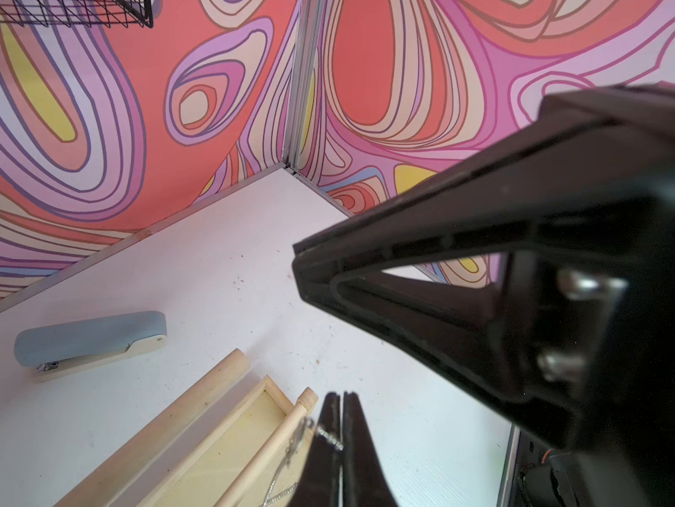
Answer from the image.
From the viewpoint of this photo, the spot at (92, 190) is 451 mm away.
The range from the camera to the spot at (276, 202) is 679 mm.
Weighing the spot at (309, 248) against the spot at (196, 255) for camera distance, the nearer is the spot at (309, 248).
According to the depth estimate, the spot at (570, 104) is 70 mm from the camera.
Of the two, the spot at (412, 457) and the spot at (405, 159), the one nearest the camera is the spot at (412, 457).
